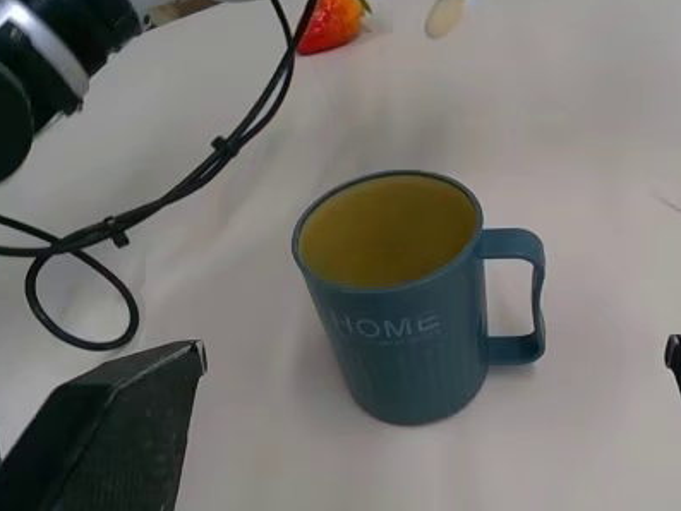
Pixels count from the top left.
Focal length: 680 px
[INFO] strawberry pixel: (337, 19)
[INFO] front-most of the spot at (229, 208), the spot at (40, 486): the spot at (40, 486)
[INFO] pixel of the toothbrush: no toothbrush in view
